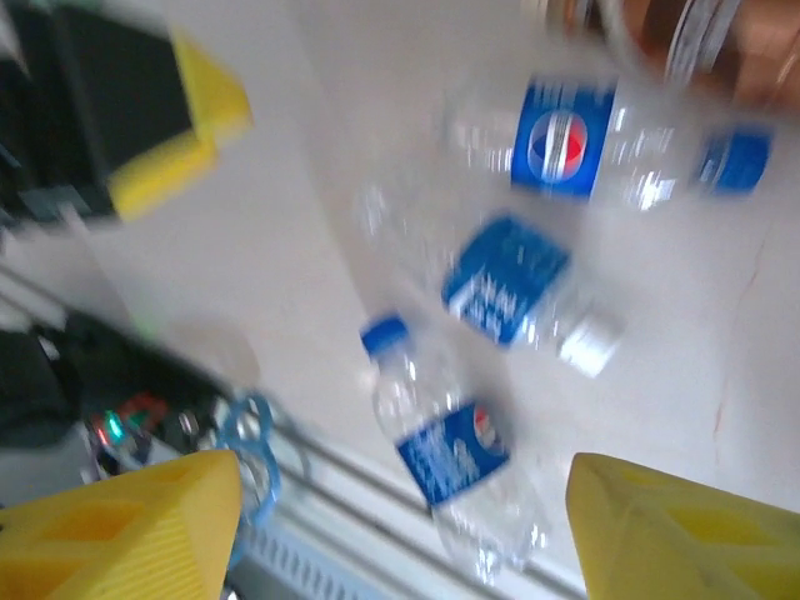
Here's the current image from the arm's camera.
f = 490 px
**If the robot's rightward approach in the camera view was meant to end in line with the blue-capped bottle located at (484, 503), which error did it make, stopped short or overshot?**
stopped short

**Sweeping across the picture rightward, which of the blue-capped bottle located at (484, 503) or the brown-sleeved bottle located at (734, 49) gets touched first?**
the blue-capped bottle

